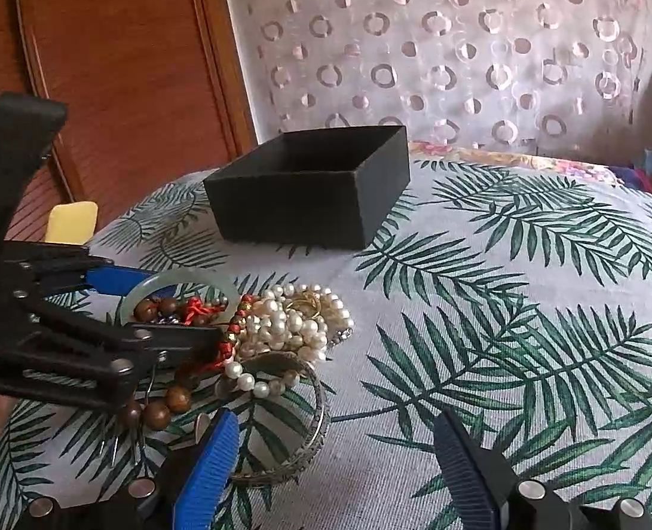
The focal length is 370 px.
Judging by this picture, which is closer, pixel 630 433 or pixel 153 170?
pixel 630 433

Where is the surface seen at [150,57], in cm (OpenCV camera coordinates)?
(-56.4, -70.3, 96.8)

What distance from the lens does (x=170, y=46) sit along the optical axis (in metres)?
1.033

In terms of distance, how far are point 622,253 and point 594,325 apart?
3.57 inches

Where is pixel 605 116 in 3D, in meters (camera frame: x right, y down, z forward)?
(1.483, -0.888, 1.456)

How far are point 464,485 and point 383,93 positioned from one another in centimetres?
218.6

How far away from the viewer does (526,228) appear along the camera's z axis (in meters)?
0.243

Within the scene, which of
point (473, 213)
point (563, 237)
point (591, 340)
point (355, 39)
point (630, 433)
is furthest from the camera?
point (355, 39)

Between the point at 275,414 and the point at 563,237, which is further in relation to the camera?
the point at 563,237

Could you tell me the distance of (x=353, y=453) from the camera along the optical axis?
129 mm

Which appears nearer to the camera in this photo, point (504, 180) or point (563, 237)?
point (563, 237)

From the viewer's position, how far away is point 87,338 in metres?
0.121

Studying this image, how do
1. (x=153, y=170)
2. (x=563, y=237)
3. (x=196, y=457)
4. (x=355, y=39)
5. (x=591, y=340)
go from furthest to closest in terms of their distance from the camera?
(x=355, y=39) > (x=153, y=170) > (x=563, y=237) > (x=591, y=340) > (x=196, y=457)

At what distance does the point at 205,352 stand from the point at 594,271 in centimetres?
23.4

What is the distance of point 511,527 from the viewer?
53 millimetres

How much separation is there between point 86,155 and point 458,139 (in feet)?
6.028

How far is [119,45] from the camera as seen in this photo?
844mm

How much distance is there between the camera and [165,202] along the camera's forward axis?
17.55 inches

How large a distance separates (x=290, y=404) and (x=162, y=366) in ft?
0.273

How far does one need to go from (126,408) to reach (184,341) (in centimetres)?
4.4

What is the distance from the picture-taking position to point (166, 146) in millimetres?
1108

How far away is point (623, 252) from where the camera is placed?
20.1cm

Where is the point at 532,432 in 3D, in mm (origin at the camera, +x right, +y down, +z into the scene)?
(83, 64, 118)
